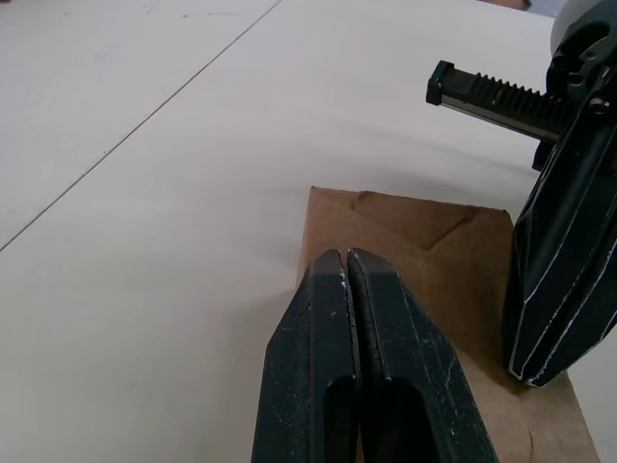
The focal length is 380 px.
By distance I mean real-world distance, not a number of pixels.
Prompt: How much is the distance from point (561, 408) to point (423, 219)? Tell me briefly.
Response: Straight line: 2.4 in.

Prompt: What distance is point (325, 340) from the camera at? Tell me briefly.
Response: 2.4 in.

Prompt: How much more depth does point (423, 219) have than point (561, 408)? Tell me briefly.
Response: Estimated 1.4 in.

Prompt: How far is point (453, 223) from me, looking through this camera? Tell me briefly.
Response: 4.8 in or so.

